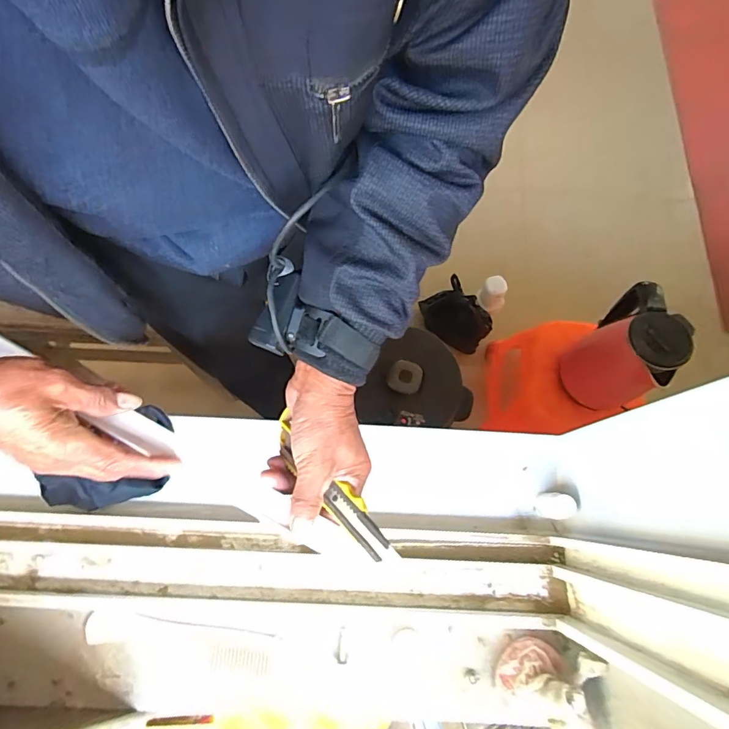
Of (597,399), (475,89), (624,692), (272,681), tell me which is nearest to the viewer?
(475,89)

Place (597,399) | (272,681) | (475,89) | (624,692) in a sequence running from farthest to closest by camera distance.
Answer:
(597,399)
(272,681)
(624,692)
(475,89)

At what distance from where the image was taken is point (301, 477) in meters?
0.37

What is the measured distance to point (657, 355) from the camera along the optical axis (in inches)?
33.48

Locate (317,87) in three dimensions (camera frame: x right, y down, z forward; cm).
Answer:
(-2.2, -13.0, 21.8)

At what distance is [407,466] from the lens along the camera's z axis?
21.53 inches

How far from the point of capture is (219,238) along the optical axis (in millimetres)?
429

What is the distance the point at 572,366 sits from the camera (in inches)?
40.14

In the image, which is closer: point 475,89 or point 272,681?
point 475,89

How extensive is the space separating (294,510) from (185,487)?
197mm

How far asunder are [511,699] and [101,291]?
540 millimetres

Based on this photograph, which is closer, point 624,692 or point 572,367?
point 624,692

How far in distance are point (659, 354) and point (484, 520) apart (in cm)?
54.8

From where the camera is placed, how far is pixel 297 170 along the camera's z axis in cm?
31.7

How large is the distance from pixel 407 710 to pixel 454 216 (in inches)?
19.38

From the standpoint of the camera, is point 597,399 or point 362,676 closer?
point 362,676

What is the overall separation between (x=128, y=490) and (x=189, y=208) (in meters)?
0.29

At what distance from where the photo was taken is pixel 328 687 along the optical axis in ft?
1.57

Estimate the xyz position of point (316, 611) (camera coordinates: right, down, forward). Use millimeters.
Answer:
(-51, 261, 491)

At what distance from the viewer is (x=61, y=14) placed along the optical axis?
0.516 feet

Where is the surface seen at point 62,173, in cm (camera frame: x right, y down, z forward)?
(-17.6, -11.1, 27.1)

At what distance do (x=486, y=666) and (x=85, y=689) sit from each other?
1.355 feet

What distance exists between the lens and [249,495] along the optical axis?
51.4 cm
